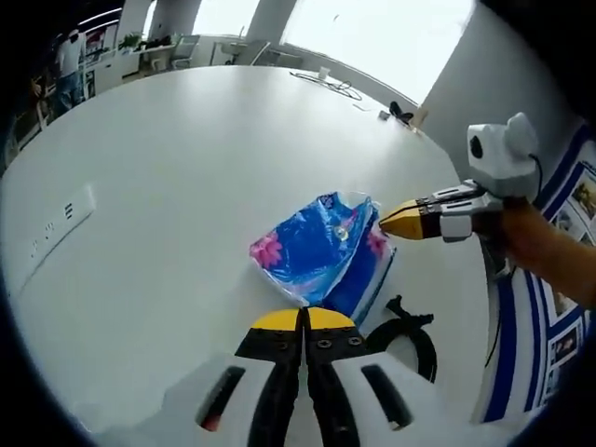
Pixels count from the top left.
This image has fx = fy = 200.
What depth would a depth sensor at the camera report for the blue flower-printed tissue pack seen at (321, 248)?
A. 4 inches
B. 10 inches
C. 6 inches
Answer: C
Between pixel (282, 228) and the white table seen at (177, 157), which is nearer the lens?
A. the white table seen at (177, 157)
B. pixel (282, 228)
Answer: B
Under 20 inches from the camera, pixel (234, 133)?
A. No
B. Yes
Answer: B
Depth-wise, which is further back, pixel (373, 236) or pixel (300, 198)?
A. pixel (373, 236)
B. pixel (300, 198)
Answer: B
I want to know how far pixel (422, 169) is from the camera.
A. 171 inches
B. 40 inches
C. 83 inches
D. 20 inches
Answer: D
